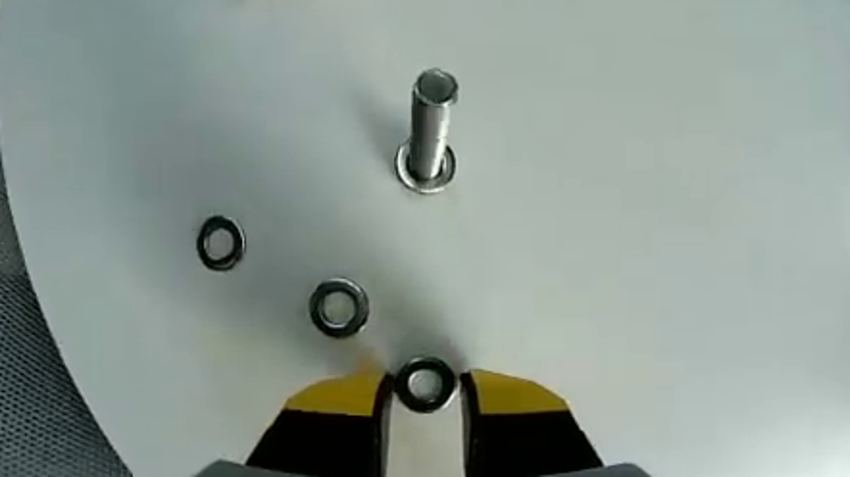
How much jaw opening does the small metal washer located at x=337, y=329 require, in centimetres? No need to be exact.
I'd put it at 2 centimetres.
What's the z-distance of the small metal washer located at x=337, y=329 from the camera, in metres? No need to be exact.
0.12 metres from the camera.
